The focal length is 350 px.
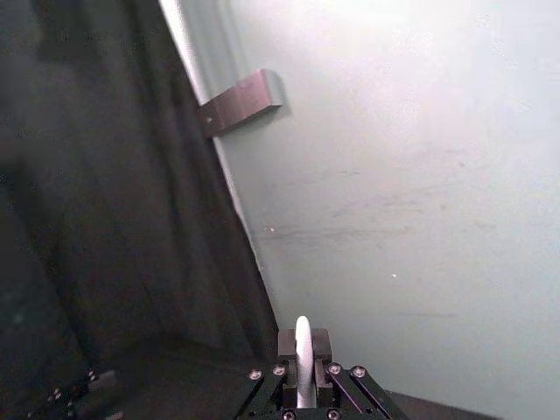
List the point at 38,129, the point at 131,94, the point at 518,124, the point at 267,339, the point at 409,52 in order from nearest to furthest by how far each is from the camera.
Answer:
1. the point at 518,124
2. the point at 409,52
3. the point at 38,129
4. the point at 131,94
5. the point at 267,339

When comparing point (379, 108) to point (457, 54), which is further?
point (379, 108)

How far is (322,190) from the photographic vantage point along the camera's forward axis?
808mm

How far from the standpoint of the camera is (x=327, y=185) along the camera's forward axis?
79.4cm

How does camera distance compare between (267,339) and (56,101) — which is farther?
(267,339)

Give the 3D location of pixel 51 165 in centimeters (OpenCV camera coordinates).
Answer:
(-53.6, -10.5, 80.1)

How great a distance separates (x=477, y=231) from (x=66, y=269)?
89.1cm

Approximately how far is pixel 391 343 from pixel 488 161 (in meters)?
0.465

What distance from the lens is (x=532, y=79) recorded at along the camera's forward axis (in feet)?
1.679

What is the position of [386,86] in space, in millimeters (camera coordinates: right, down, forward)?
(202, -236, 649)

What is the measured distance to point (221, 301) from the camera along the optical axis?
0.999 metres

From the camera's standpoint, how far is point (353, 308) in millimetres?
845

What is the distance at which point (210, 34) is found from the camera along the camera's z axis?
0.893 meters

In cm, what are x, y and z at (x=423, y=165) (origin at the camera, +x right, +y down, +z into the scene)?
(27.2, -8.4, 64.6)

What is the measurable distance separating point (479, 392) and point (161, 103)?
1.014 metres

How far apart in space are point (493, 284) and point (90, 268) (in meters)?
0.886

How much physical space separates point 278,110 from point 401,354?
64.2 cm

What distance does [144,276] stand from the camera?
3.016 feet

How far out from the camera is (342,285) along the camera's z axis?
2.788 feet

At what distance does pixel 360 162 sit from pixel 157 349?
644mm

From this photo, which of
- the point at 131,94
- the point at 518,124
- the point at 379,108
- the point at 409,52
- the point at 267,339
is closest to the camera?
the point at 518,124

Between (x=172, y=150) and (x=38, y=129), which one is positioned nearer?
(x=38, y=129)

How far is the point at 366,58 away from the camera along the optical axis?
658 mm
